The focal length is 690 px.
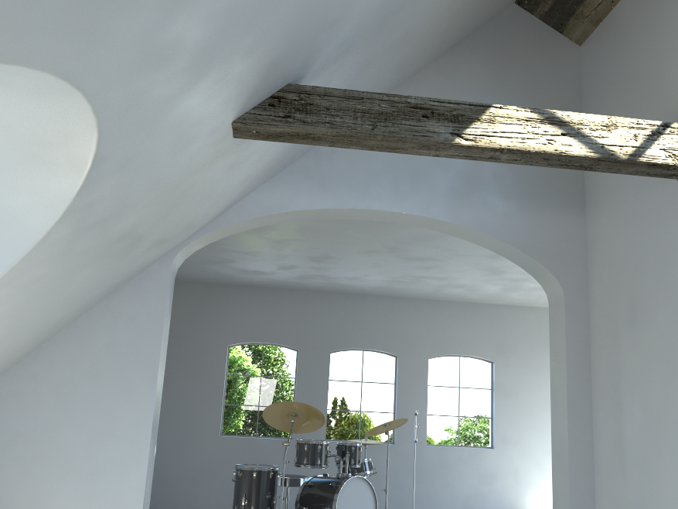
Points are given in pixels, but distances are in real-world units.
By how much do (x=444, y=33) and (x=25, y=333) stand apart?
3.11m

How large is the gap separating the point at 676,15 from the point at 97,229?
3268 mm

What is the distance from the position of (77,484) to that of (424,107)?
2869mm

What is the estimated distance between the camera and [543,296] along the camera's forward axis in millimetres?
9094

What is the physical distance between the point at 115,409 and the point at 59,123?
2192mm

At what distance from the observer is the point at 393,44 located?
153 inches

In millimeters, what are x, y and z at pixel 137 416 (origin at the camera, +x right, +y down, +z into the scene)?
(-1196, 960, 4093)

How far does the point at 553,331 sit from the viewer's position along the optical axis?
4672 mm

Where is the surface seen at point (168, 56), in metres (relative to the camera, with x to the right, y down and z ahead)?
(-0.58, -0.68, 2.35)

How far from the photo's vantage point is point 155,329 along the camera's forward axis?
4213 mm

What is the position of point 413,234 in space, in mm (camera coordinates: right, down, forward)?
(692, -184, 6374)

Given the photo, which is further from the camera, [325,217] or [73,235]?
[325,217]

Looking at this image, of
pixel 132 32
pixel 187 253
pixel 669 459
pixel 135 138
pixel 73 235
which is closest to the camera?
pixel 132 32

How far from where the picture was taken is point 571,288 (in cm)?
456

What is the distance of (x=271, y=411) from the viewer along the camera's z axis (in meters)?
6.76

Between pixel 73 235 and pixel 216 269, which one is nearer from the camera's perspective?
pixel 73 235

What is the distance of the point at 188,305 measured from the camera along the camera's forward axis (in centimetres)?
938

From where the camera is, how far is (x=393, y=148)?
3440 mm

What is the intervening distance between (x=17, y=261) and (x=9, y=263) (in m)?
0.03

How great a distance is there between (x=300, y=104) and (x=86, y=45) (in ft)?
4.63

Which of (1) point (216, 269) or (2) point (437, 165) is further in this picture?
(1) point (216, 269)

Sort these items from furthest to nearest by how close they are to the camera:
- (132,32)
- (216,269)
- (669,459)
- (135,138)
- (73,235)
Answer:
1. (216,269)
2. (669,459)
3. (73,235)
4. (135,138)
5. (132,32)

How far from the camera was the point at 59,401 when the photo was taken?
4064mm
